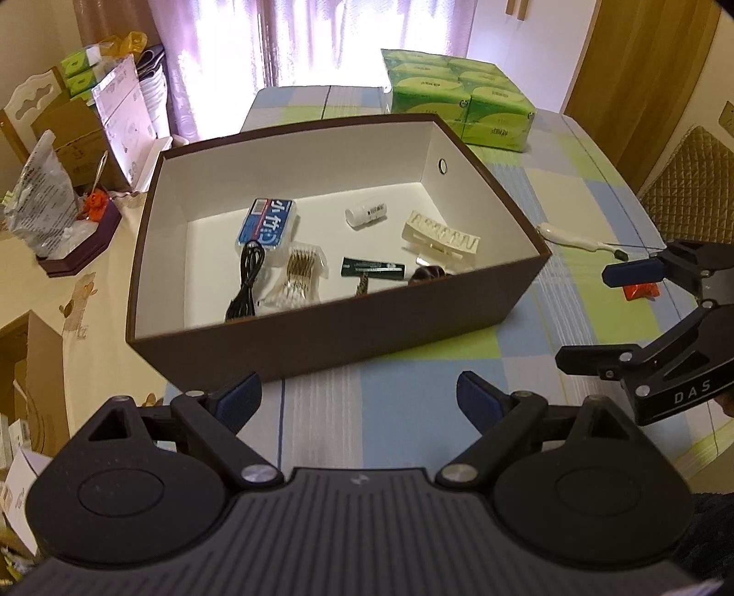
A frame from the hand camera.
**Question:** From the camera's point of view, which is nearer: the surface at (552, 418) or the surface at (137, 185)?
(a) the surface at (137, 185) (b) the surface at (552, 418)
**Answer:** (b) the surface at (552, 418)

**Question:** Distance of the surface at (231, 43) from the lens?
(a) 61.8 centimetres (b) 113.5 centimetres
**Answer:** (b) 113.5 centimetres

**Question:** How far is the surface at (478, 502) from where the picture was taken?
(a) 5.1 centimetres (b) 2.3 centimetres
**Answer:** (a) 5.1 centimetres

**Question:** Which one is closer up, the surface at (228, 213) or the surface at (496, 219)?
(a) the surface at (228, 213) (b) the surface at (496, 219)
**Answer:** (b) the surface at (496, 219)

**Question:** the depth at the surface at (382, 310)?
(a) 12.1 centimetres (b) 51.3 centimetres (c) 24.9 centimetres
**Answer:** (c) 24.9 centimetres

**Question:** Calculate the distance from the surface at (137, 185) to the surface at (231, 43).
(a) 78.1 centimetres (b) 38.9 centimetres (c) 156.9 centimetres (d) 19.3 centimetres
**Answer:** (a) 78.1 centimetres

